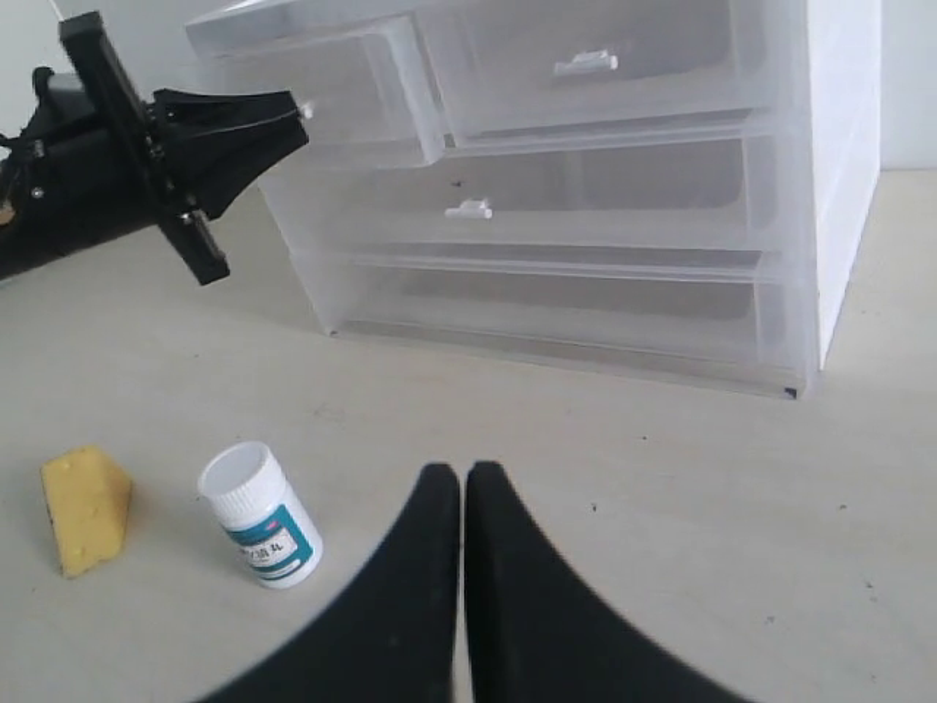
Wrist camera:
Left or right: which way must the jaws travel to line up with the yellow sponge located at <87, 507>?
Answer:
left
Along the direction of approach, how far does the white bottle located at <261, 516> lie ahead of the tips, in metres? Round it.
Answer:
0.19 m
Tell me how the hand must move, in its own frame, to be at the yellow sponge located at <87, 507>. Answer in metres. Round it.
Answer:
left 0.22 m, then down 0.18 m, then forward 0.27 m
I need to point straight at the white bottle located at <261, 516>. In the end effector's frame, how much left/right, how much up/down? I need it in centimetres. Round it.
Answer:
left 9 cm, then down 13 cm
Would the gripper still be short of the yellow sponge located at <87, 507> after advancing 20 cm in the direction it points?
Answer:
yep
